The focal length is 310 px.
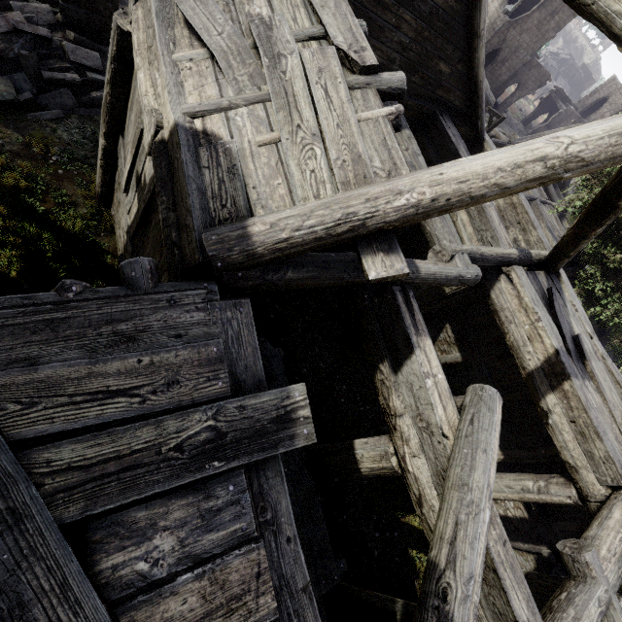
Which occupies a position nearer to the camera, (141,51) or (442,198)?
(442,198)

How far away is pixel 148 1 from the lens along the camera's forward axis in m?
4.06

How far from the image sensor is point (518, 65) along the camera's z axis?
35906 mm

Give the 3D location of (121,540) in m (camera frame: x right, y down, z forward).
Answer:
(-1.20, 1.46, 1.97)

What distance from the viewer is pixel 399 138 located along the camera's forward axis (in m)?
6.22

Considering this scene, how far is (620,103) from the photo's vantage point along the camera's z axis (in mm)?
41094

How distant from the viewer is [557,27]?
3262cm

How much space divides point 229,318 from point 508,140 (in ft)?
87.5

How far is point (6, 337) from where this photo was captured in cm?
215

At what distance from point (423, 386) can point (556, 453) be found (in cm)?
739

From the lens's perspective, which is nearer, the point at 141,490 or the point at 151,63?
the point at 141,490

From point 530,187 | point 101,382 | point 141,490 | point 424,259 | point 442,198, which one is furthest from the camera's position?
point 424,259

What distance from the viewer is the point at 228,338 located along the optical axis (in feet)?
8.89

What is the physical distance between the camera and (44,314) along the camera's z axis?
7.48ft

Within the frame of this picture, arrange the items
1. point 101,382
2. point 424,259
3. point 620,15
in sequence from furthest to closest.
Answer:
point 424,259 > point 620,15 > point 101,382

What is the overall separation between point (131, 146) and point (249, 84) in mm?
2649

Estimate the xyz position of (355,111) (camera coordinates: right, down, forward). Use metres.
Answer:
(0.52, -2.35, 3.66)

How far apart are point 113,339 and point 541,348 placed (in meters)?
7.27

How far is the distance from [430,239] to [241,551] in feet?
17.6

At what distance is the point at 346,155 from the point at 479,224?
5.06 metres

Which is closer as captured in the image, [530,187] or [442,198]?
[442,198]

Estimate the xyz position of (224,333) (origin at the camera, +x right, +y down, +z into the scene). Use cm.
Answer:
(-75, 20, 271)

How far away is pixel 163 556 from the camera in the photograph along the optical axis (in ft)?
6.61
